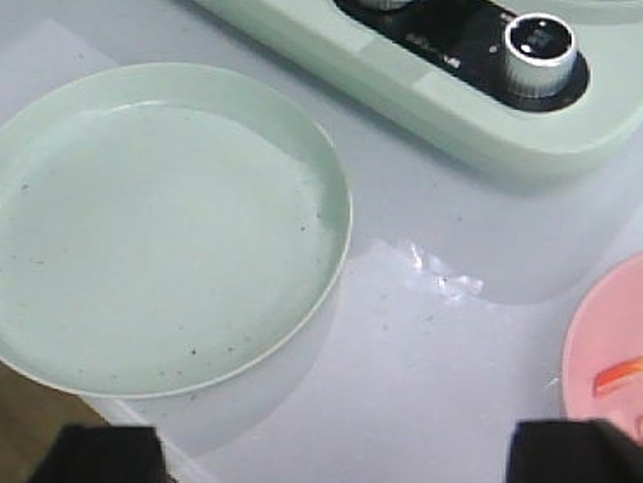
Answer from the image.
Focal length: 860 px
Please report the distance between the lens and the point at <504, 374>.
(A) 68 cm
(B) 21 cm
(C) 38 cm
C
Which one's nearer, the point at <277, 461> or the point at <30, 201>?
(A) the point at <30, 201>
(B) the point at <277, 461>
B
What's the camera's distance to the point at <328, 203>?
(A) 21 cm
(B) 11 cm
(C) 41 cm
C
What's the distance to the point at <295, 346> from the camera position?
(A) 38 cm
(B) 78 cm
A
